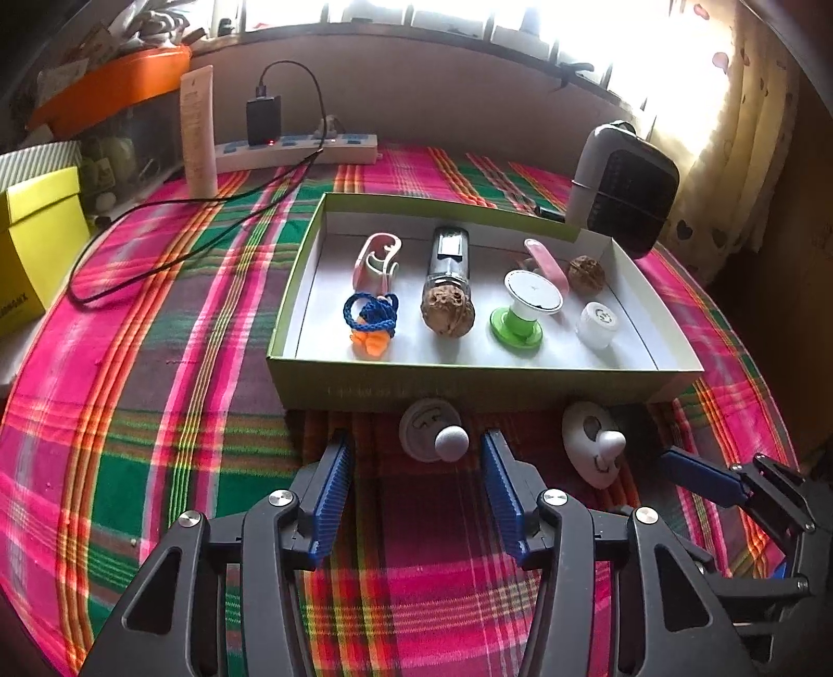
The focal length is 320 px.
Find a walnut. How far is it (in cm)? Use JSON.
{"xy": [446, 309], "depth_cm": 15.1}
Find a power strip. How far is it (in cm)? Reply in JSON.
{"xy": [348, 149], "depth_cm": 32.3}
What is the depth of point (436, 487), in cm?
12.1
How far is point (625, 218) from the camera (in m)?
0.249
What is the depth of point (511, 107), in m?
0.434
